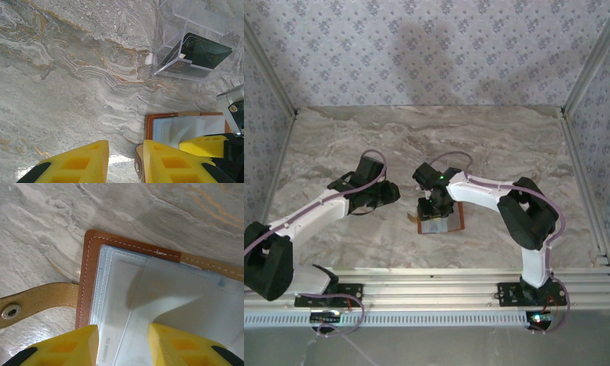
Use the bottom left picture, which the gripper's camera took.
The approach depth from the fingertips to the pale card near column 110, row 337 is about 0.01m.
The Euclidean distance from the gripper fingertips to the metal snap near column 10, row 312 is 0.07m.
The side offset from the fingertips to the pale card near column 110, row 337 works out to 0.01m left.
